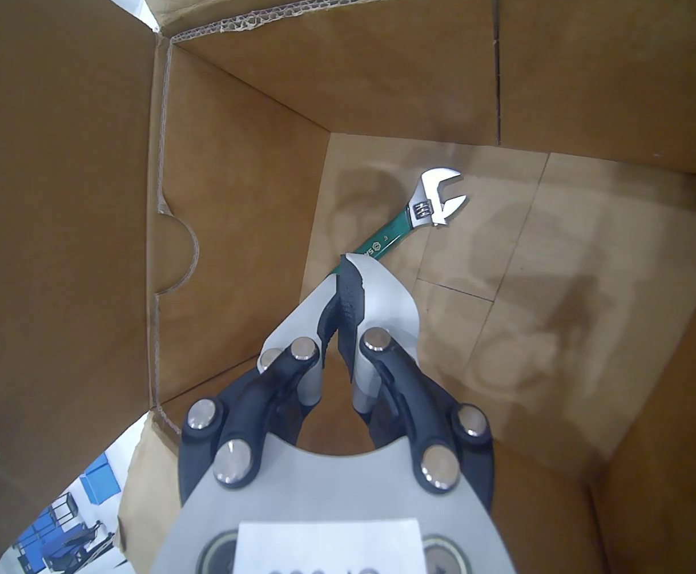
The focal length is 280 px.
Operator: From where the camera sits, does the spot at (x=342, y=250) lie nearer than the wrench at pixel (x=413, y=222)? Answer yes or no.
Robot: No.
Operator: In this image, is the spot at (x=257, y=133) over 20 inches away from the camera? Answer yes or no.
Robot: No.
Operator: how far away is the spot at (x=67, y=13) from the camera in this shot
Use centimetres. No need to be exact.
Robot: 8 centimetres.
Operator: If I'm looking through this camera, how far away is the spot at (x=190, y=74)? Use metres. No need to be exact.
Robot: 0.14 metres.
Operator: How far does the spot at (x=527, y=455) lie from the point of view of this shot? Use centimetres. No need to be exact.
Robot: 22 centimetres.
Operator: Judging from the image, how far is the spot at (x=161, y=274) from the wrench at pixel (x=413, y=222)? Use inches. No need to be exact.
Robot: 7 inches.
